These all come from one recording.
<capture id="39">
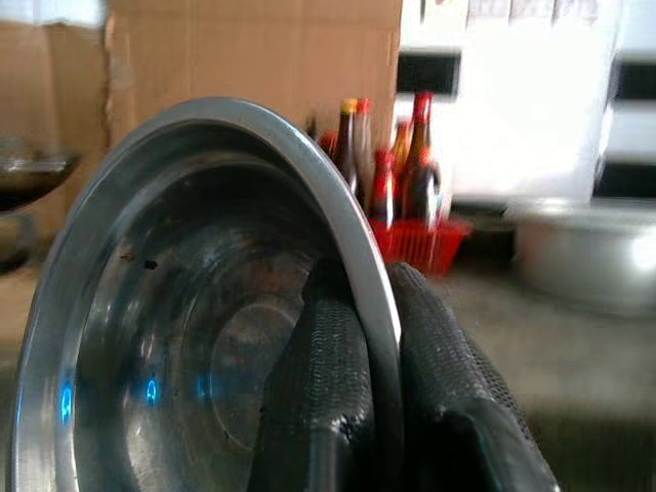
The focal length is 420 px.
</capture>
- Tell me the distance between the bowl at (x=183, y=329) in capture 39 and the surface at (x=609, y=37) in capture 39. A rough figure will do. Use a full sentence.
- Taking depth into account, the bowl at (x=183, y=329) in capture 39 and the surface at (x=609, y=37) in capture 39 are 98cm apart.
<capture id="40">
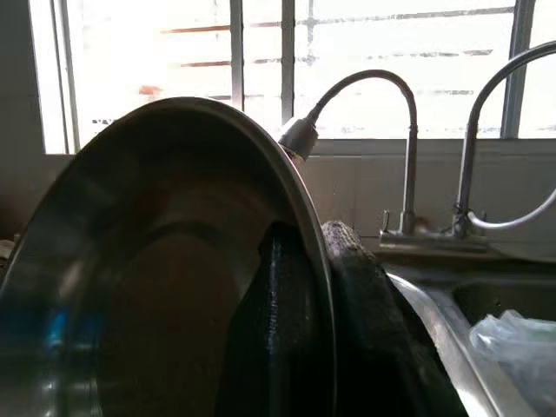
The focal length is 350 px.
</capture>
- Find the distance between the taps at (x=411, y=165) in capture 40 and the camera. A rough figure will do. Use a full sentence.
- The taps at (x=411, y=165) in capture 40 is at a depth of 62cm.
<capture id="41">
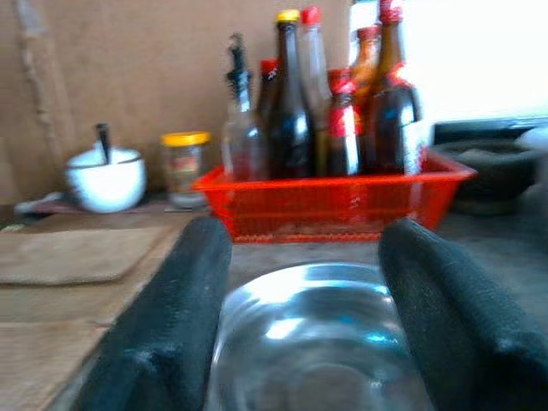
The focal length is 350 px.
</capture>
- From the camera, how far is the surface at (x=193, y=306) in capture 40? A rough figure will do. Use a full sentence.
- Seen from the camera, the surface at (x=193, y=306) in capture 40 lies at a depth of 14cm.
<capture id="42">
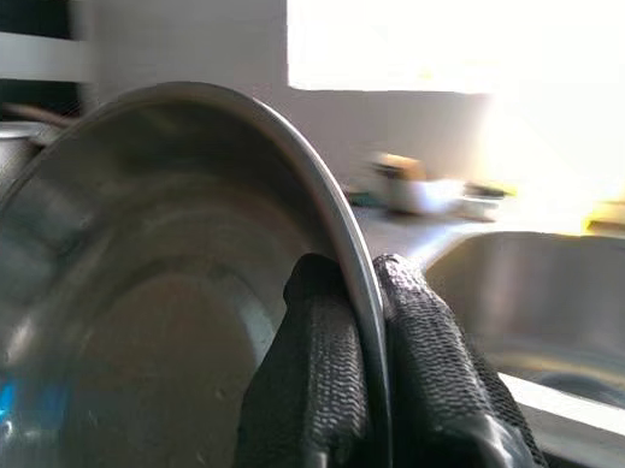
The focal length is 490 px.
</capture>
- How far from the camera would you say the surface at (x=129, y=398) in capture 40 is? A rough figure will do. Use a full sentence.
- In camera coordinates, the surface at (x=129, y=398) in capture 40 has a depth of 14cm.
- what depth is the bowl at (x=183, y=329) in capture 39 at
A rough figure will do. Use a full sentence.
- The estimated depth of the bowl at (x=183, y=329) in capture 39 from the camera is 16cm.
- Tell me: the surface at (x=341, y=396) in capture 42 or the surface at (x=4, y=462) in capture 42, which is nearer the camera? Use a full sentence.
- Comparing how far the surface at (x=341, y=396) in capture 42 and the surface at (x=4, y=462) in capture 42 are from the camera, the nearer is the surface at (x=341, y=396) in capture 42.
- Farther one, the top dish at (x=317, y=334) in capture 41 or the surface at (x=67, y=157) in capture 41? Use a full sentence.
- Comparing the surface at (x=67, y=157) in capture 41 and the top dish at (x=317, y=334) in capture 41, the more distant object is the surface at (x=67, y=157) in capture 41.
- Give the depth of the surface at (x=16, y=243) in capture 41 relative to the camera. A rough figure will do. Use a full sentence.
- The camera sees the surface at (x=16, y=243) in capture 41 at a depth of 45cm.
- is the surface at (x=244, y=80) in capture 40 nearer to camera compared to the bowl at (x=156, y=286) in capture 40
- no
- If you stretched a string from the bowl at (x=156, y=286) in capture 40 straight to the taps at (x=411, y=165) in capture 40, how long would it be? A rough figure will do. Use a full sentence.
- Going straight from the bowl at (x=156, y=286) in capture 40 to the taps at (x=411, y=165) in capture 40 covers 55cm.
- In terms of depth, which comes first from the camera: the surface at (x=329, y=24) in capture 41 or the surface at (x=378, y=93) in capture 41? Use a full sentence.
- Comparing how far the surface at (x=329, y=24) in capture 41 and the surface at (x=378, y=93) in capture 41 are from the camera, the nearer is the surface at (x=378, y=93) in capture 41.
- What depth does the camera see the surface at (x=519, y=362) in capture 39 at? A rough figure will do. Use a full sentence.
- The z-distance from the camera to the surface at (x=519, y=362) in capture 39 is 37cm.
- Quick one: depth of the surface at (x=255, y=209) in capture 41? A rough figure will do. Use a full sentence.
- The surface at (x=255, y=209) in capture 41 is at a depth of 41cm.
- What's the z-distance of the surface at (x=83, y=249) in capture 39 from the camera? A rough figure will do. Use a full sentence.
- The surface at (x=83, y=249) in capture 39 is at a depth of 15cm.
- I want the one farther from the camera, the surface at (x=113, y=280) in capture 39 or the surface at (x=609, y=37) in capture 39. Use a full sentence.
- Of the surface at (x=113, y=280) in capture 39 and the surface at (x=609, y=37) in capture 39, the one with the larger depth is the surface at (x=609, y=37) in capture 39.
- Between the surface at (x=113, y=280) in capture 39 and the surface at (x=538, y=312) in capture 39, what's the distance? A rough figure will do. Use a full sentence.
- A string stretched from the surface at (x=113, y=280) in capture 39 to the surface at (x=538, y=312) in capture 39 would measure 51cm.
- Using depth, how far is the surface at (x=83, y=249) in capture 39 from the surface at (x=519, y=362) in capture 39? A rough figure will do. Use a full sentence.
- Measured point to point, the surface at (x=83, y=249) in capture 39 and the surface at (x=519, y=362) in capture 39 are 36cm apart.
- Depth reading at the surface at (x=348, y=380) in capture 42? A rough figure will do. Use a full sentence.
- The distance between the lens and the surface at (x=348, y=380) in capture 42 is 6cm.
